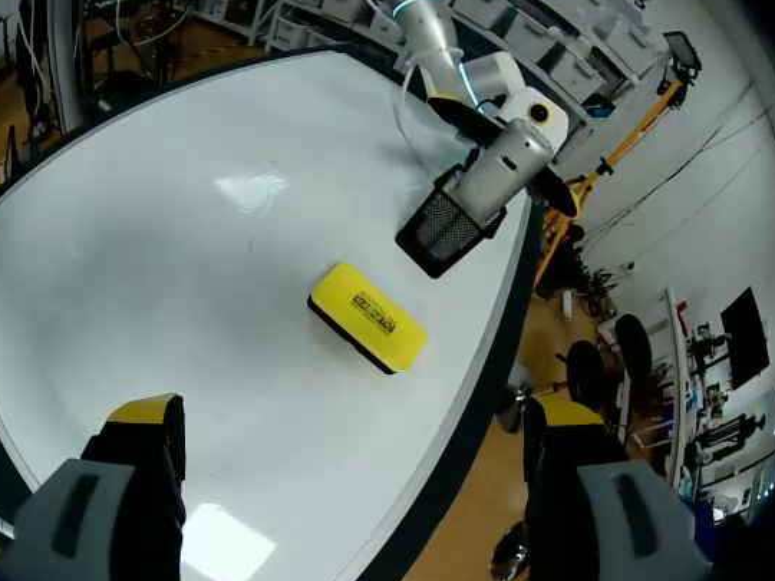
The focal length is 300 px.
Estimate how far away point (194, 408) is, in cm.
19.8
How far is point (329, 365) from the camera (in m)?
0.26
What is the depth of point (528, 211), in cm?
54.0
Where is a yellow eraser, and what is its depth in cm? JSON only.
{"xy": [352, 306], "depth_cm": 26.6}
